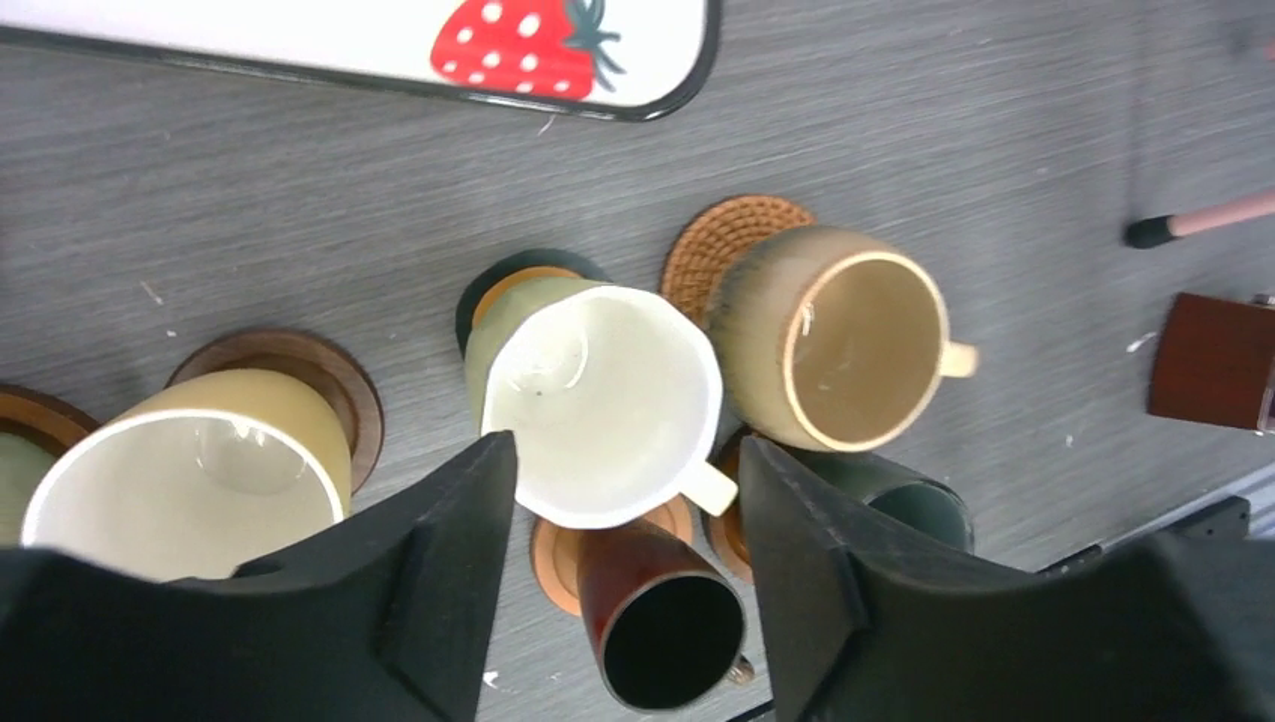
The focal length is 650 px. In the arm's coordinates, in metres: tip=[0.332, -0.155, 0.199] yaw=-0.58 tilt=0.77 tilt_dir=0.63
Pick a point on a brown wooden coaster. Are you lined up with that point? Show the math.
Brown wooden coaster: pixel (298, 354)
Spot straight below the gripper: (507, 343)
Offset right in the picture ≈ -0.091 m
Offset up in the picture ≈ 0.000 m
Picture right, in the arm's axes = (cos(yaw), sin(yaw)) = (cos(-0.58), sin(-0.58)) = (0.836, -0.548)
Picture up, in the arm's axes = (-sin(yaw), cos(yaw)) = (0.548, 0.836)
Move = offset right × picture right + offset up × picture up = -0.091 × (0.836, -0.548) + 0.000 × (0.548, 0.836) = (-0.076, 0.050) m
Goal = tip + move = (0.332, -0.155) + (-0.076, 0.050) = (0.256, -0.105) m
Distance to move = √((-0.076)² + 0.050²) = 0.091 m
Lined up (within 0.02 m)? 0.091 ≥ 0.02, so no
